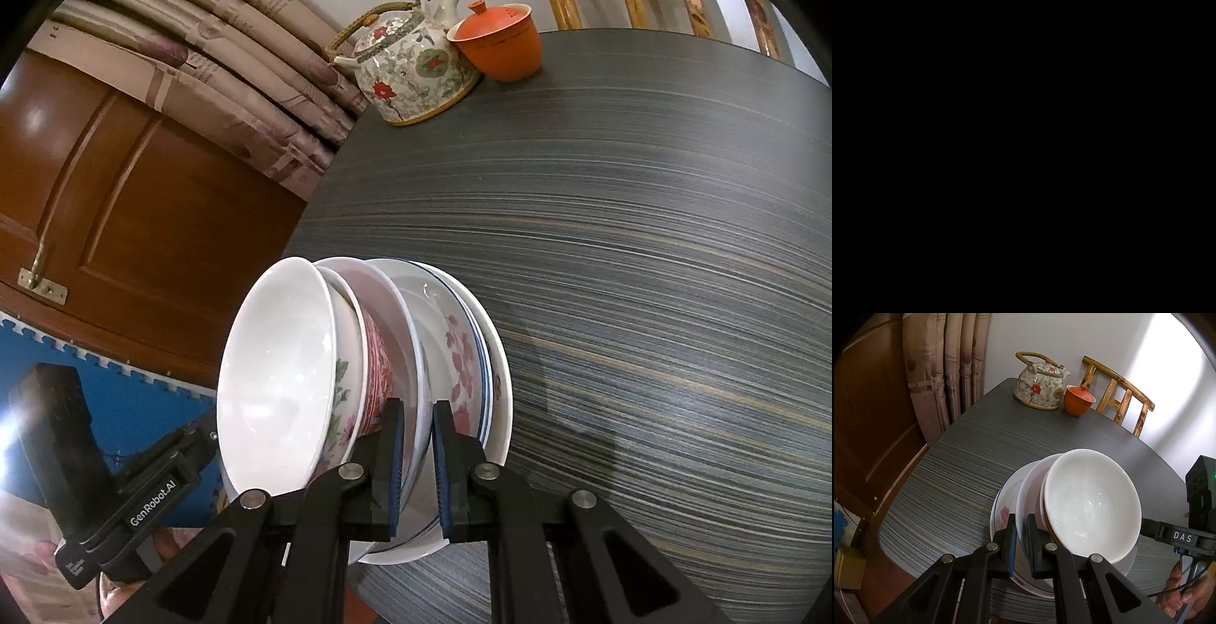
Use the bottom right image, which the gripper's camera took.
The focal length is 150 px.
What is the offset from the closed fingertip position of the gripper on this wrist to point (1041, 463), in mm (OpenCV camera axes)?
(19, -49, 11)

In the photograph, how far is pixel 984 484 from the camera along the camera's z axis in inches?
8.15

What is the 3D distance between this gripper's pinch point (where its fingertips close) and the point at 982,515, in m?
0.076

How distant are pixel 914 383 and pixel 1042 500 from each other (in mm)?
709

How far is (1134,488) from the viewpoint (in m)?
0.128

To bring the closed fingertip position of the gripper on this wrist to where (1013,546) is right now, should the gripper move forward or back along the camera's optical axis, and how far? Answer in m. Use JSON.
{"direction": "back", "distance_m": 0.049}

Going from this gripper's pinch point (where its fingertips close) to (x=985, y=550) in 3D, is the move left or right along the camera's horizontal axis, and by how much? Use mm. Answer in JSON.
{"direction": "left", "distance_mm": 21}

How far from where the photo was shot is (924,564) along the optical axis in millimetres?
128

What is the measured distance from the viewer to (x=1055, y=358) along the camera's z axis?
1.605 feet

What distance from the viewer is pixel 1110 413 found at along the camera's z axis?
562 mm

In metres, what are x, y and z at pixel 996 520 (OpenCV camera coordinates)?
(-0.029, 0.046, 0.154)

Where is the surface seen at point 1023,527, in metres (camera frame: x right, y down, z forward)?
(0.001, 0.039, 0.109)

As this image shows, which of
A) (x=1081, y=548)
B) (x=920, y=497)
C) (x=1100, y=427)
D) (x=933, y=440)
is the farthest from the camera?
(x=933, y=440)

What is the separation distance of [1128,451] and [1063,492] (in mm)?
375

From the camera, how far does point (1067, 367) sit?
505 millimetres

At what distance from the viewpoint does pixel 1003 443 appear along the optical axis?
25.8 centimetres

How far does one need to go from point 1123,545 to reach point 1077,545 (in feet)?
0.157

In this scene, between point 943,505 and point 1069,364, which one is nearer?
point 943,505

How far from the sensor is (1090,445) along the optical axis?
315 mm

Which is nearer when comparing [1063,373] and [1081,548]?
[1081,548]

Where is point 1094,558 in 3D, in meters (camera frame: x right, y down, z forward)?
(0.038, 0.043, 0.063)

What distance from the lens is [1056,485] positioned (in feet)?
0.427

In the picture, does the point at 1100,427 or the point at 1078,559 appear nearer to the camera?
the point at 1078,559

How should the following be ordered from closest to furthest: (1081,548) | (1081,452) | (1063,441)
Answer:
(1081,548)
(1081,452)
(1063,441)

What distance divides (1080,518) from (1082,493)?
0.027m

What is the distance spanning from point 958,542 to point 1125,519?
0.643ft

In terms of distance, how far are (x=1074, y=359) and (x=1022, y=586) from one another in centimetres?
75.5
